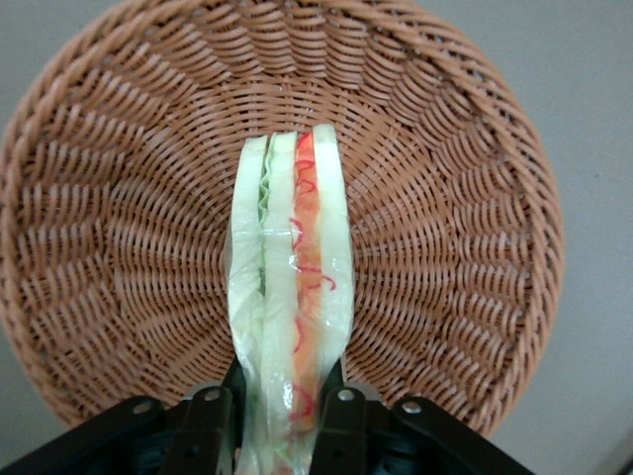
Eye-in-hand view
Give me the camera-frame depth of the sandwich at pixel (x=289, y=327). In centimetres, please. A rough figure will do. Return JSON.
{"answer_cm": 14}
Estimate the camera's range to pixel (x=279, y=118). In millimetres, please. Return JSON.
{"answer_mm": 217}
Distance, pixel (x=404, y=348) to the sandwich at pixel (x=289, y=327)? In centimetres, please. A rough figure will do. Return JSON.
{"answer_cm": 13}
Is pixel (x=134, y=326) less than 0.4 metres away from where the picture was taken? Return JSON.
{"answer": true}
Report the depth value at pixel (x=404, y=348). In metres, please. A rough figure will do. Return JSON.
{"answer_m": 0.25}
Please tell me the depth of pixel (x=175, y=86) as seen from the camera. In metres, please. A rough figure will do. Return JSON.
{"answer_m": 0.21}
